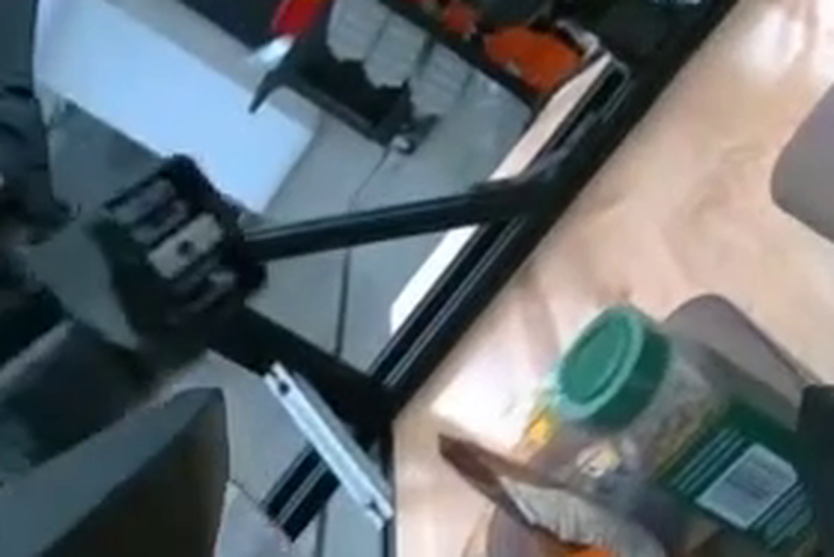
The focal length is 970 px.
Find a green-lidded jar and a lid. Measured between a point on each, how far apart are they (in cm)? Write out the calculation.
Green-lidded jar: pixel (686, 421), depth ≈ 30.8 cm
Lid: pixel (612, 367), depth ≈ 31.1 cm
Difference across the image ≈ 2.9 cm
Depth difference = 31.1 - 30.8 = 0.3 cm
Straight-line distance = sqrt(difference across the image^2 + depth difference^2) = sqrt(2.9^2 + 0.3^2) = 2.9 cm
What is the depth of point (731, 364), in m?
0.320
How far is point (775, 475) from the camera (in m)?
0.319
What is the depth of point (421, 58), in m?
2.793
